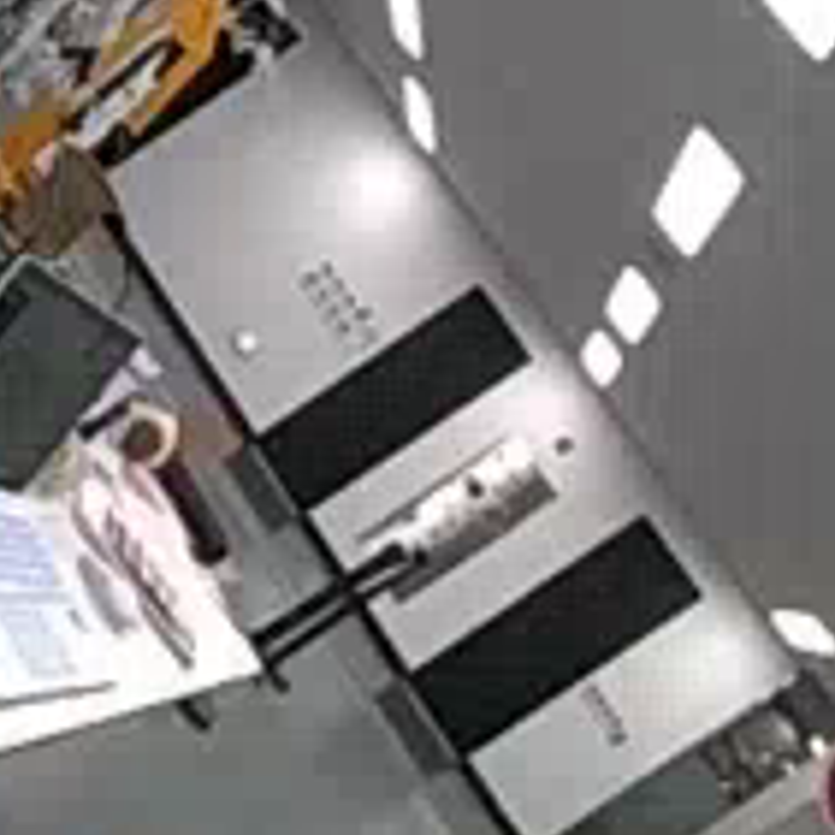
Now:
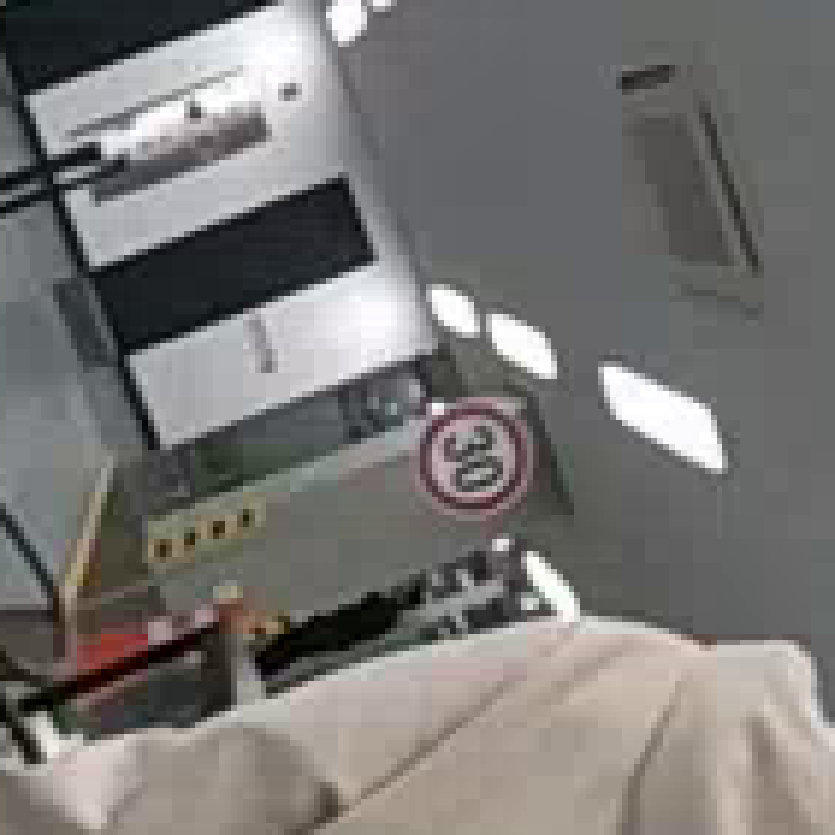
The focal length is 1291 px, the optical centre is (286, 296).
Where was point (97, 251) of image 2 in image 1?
[411, 652]
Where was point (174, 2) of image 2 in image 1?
[430, 388]
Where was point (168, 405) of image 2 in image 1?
[524, 802]
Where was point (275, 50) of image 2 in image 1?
[539, 408]
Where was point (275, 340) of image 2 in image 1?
[618, 707]
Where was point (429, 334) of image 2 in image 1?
[784, 665]
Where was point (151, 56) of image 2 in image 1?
[418, 444]
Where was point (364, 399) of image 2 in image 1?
[732, 753]
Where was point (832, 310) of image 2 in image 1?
out of view
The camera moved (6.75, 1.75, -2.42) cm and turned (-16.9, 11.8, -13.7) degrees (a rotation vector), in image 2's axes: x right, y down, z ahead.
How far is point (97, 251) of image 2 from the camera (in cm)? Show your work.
Match in image 1: (411, 652)
Lens distortion: small
Corrected for the turn = (411, 652) rotated by (16.9, -11.8, 13.7) degrees = (105, 253)
Disparity in x = 105 − 97 = 8 px, too small to triangulate
Estimated depth ≈ 917.5 cm
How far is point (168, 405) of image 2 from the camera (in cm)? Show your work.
Match in image 1: (524, 802)
Lens distortion: small
Corrected for the turn = (524, 802) rotated by (16.9, -11.8, 13.7) degrees = (176, 405)
Disparity in x = 176 − 168 = 8 px, too small to triangulate
Estimated depth ≈ 946.9 cm
